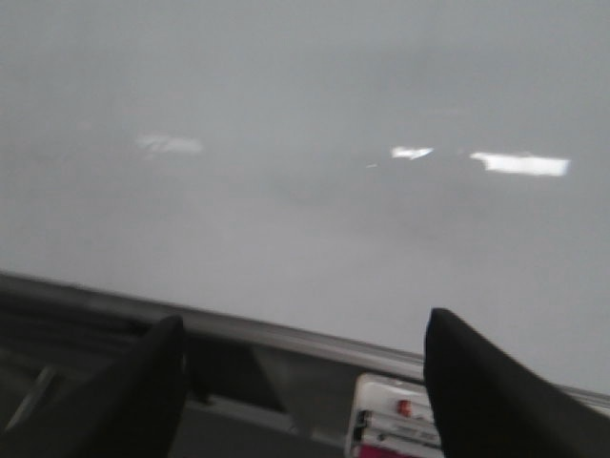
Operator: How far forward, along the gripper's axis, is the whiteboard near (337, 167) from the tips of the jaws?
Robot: For the fingertips to be even with the whiteboard, the arm must advance 20.7 centimetres.
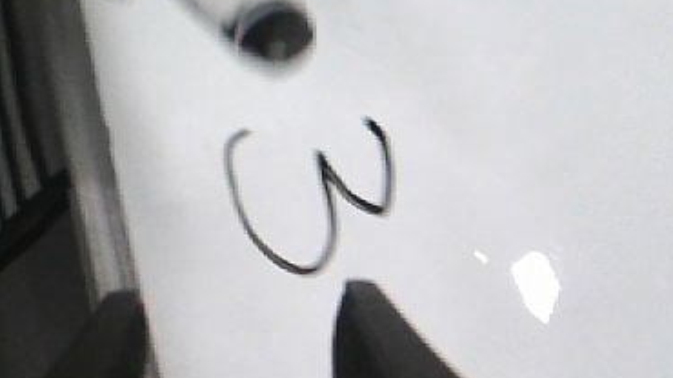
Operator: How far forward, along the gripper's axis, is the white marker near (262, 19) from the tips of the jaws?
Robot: For the fingertips to be even with the white marker, the arm must advance 4.5 centimetres.
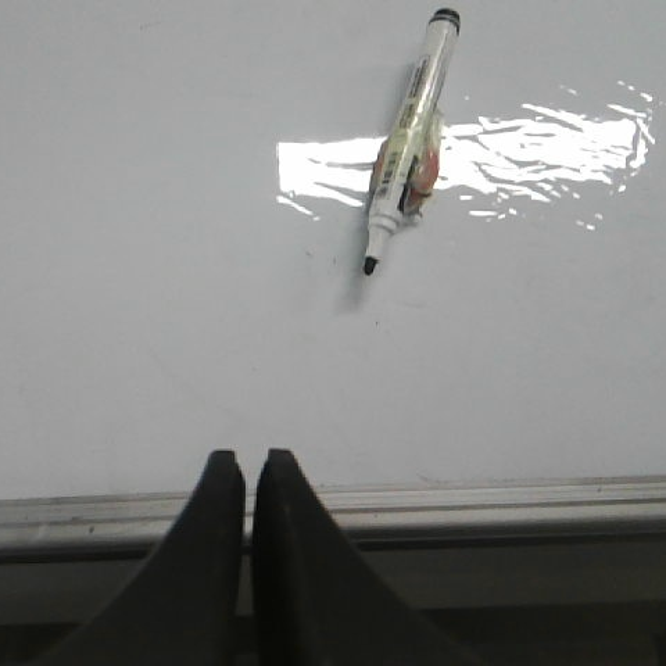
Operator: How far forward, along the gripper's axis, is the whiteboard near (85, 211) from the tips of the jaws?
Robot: For the fingertips to be even with the whiteboard, the arm must advance 22.5 centimetres.
